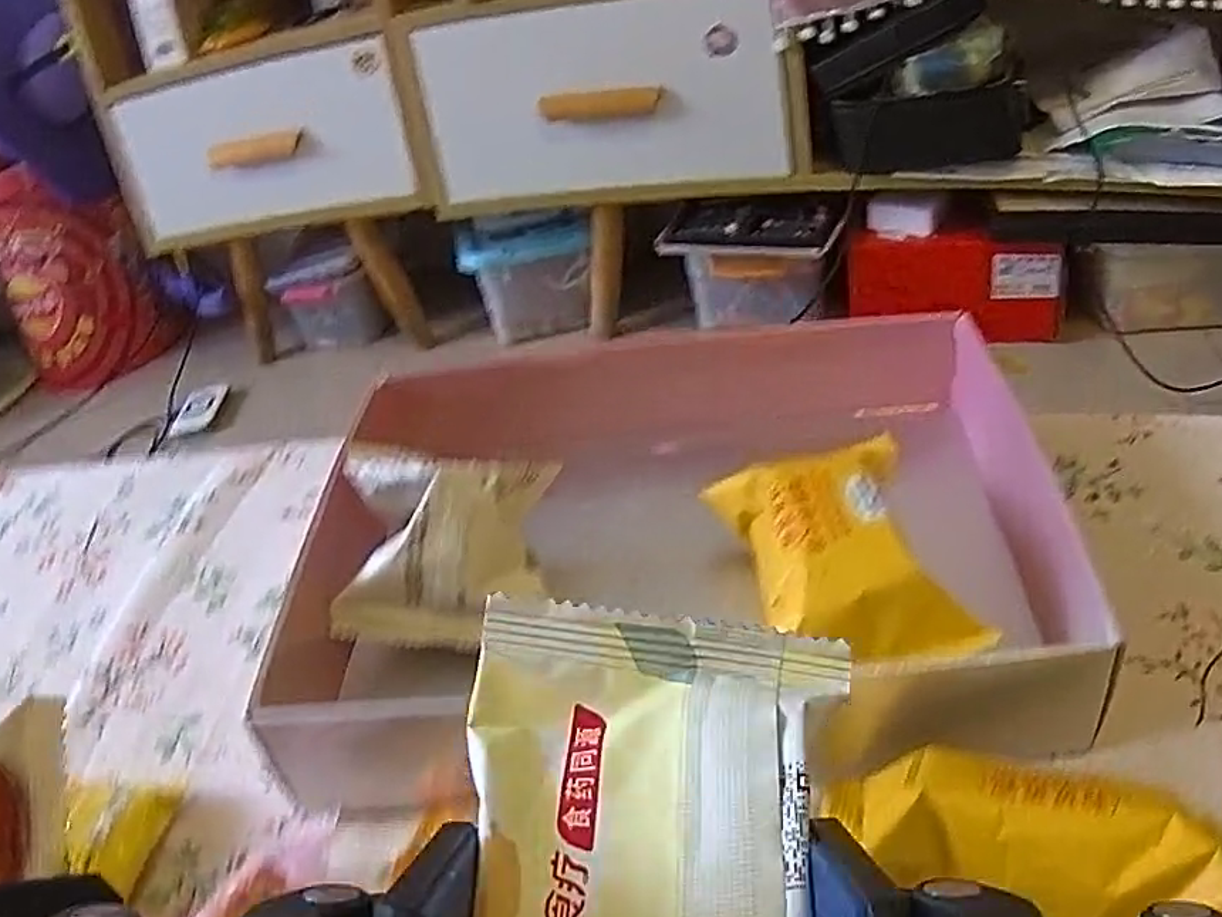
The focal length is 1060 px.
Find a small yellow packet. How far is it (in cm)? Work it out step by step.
Position in the image: (452, 550)
Edges: (434, 644), (451, 460)
Span in the image = sqrt((451 - 434)^2 + (644 - 460)^2) = 185 px
Physical span: about 6.2 cm
Depth = focal length * physical span / span in the image = 1060 * 6.2 / 185 = 35.5 cm
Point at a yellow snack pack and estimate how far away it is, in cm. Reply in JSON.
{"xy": [642, 910], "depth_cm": 12.9}
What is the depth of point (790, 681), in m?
0.148
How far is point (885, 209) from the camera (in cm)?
102.0
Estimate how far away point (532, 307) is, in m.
1.189
